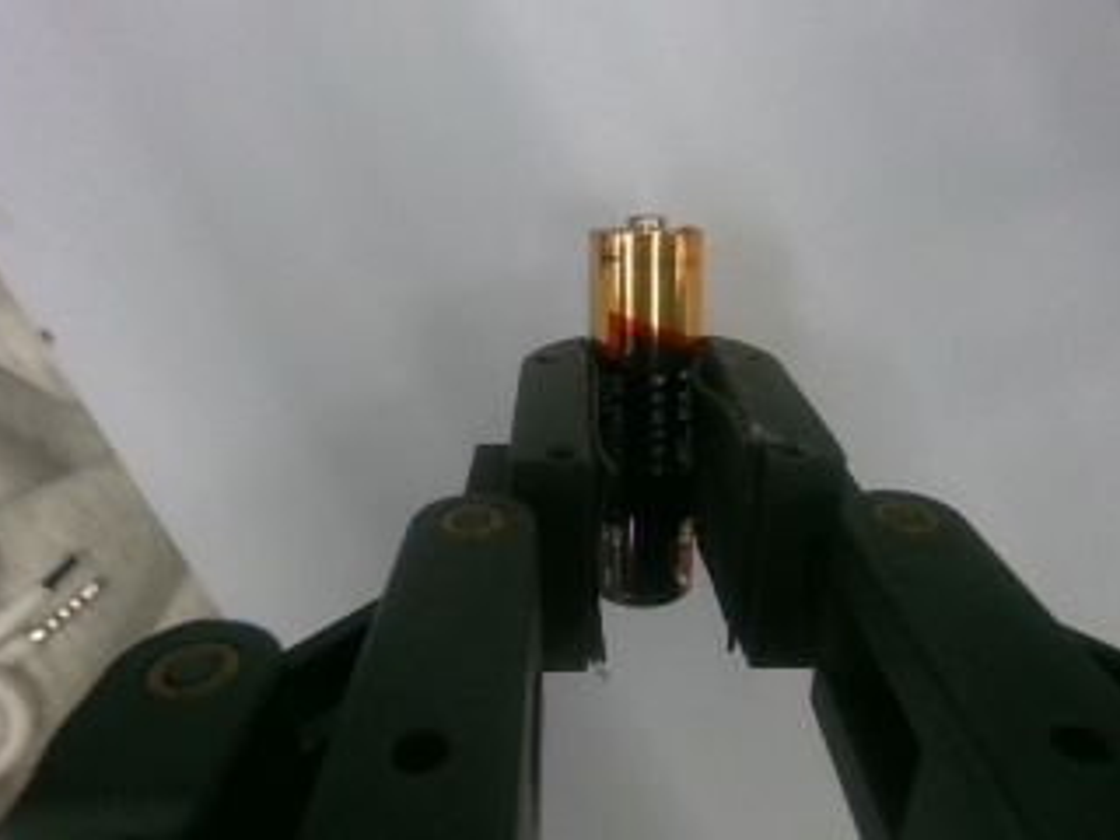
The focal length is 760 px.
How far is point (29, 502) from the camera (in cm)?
19.3
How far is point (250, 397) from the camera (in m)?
0.127
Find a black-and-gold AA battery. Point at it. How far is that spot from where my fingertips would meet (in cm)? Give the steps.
Where the fingertips would meet: pixel (646, 464), depth ≈ 11.2 cm
Black-and-gold AA battery: pixel (645, 253), depth ≈ 8.2 cm
Ahead = object depth − fingertip depth = 8.2 − 11.2 = -3.0 cm
Right of the fingertips ≈ -0.3 cm
Down from the fingertips ≈ -2.4 cm
Distance = √(ahead² + right² + down²) = √((-3.0)² + (-0.3)² + (-2.4)²) = 3.9 cm
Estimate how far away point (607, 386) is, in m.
0.089
